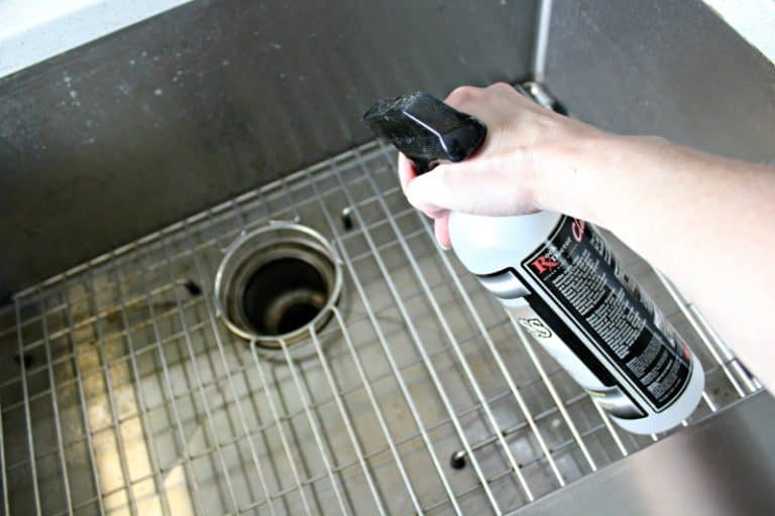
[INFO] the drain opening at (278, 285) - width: 116 millimeters
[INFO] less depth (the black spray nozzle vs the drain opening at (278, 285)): the black spray nozzle
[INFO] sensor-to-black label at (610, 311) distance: 667 millimeters
